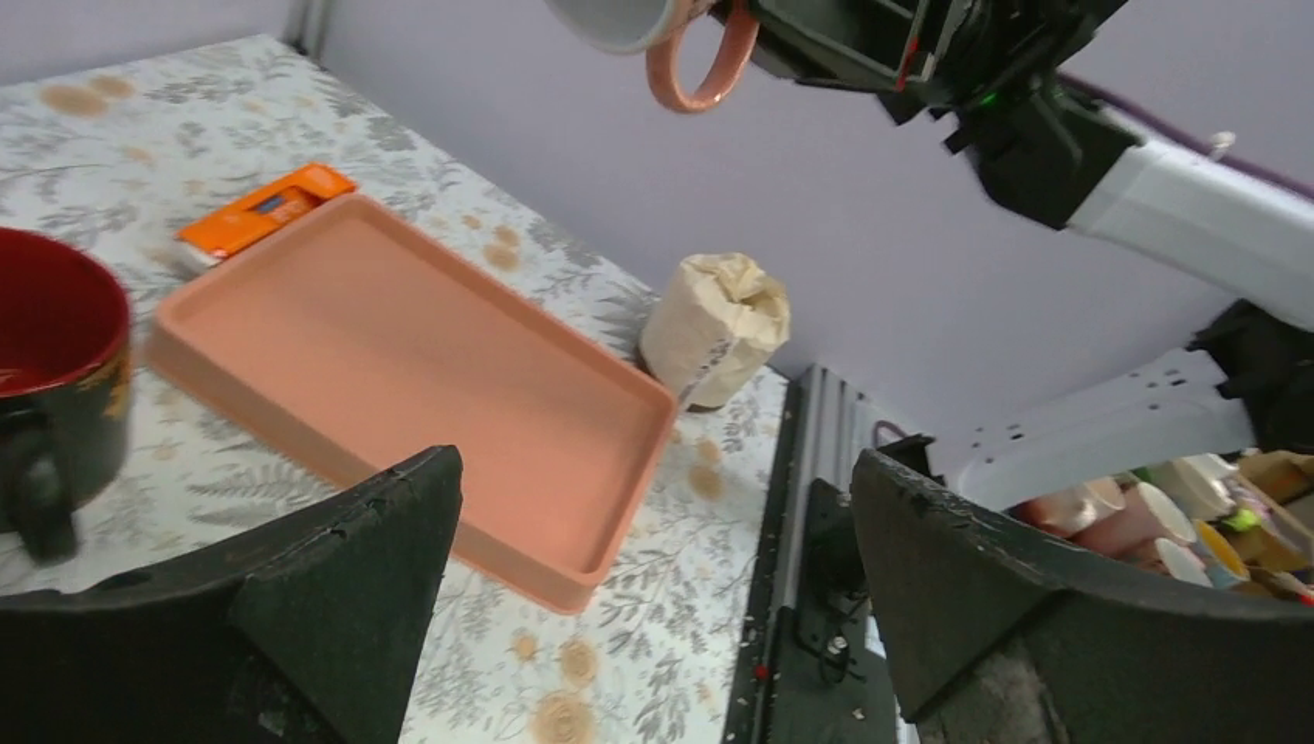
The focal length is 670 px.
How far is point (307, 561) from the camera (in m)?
0.085
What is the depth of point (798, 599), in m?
0.564
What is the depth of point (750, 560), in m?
0.579
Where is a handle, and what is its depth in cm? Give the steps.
Location: (34, 489)
Edges: (7, 415), (54, 562)
Size in the image = √((54 − 7)² + (562 − 415)²) = 154 px
Physical size ≈ 6.4 cm
Depth = focal length × physical size / size in the image = 670 × 6.4 / 154 = 27.8 cm
